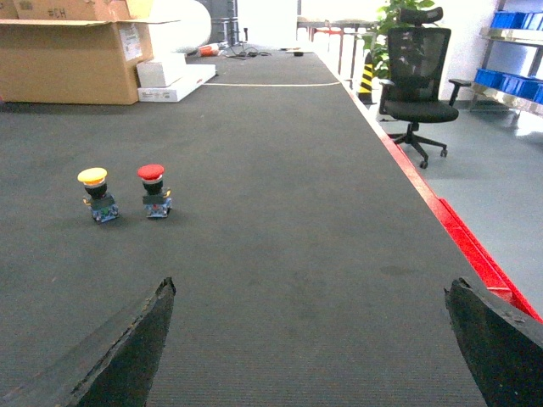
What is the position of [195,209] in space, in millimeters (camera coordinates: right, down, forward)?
(-134, -3, 563)

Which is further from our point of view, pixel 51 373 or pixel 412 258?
pixel 412 258

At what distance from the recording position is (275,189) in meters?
0.63

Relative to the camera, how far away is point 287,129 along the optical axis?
0.94 m

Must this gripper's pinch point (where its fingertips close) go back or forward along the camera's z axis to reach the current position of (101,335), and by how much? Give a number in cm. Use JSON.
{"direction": "back", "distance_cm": 2.7}

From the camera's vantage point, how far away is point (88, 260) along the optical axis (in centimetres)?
44.7

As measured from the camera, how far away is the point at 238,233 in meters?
0.50

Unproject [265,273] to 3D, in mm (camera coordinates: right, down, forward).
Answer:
(-14, 78, 428)

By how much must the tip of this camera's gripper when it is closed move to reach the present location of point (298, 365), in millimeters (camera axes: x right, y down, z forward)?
(11, 123, 221)

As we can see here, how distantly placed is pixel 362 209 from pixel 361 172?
0.16m

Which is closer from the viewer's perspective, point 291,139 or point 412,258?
point 412,258

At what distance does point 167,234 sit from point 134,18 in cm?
105.3

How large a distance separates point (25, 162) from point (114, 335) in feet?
2.79

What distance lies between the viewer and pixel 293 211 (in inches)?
22.12

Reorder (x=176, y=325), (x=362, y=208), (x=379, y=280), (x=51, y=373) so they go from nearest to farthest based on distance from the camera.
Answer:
(x=51, y=373) < (x=176, y=325) < (x=379, y=280) < (x=362, y=208)

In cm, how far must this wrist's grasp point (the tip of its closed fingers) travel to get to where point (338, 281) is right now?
32.9

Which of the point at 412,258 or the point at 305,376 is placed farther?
the point at 412,258

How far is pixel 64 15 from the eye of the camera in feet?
3.40

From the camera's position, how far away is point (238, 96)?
1266 millimetres

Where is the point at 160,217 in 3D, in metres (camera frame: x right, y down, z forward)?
(-0.183, 0.010, 0.536)

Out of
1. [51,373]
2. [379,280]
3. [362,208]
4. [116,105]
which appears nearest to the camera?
[51,373]

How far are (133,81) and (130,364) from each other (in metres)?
1.24

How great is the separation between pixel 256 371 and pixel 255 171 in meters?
0.45

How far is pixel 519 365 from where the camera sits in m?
0.07

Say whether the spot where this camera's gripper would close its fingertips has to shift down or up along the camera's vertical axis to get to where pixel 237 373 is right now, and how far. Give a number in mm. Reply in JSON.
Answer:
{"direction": "down", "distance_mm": 127}

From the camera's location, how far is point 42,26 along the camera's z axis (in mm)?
1018

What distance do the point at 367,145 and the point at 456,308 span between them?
78.6 cm
